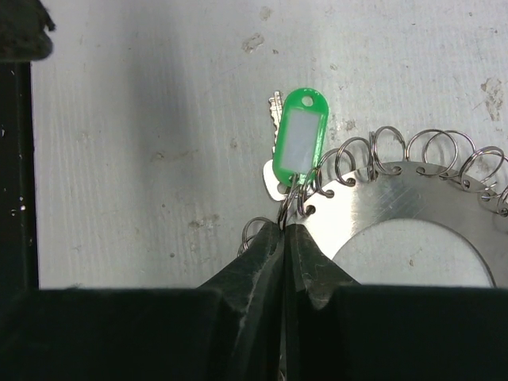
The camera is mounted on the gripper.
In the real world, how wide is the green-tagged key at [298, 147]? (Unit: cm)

I'd put it at 2.2 cm.

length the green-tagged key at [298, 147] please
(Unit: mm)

43 mm end to end.

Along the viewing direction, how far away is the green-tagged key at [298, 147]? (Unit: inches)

I'd say 6.5 in.

